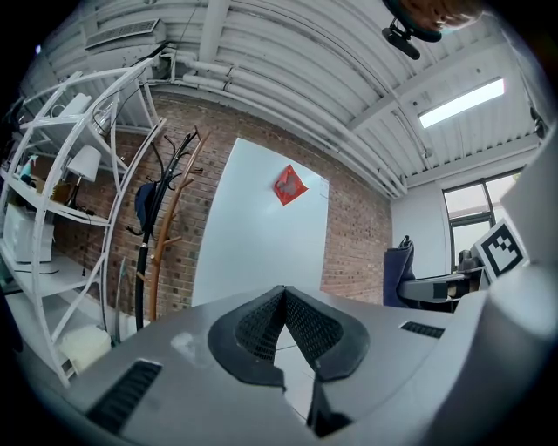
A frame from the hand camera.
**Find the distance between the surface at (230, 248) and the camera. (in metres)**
0.42 metres

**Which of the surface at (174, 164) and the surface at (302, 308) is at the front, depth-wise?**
The surface at (302, 308)

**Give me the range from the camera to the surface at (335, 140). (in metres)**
1.42 metres

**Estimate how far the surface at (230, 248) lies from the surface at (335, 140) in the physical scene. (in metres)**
1.70 metres

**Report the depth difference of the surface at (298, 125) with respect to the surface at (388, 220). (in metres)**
-0.98 metres

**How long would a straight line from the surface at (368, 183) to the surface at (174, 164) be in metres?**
2.67 metres

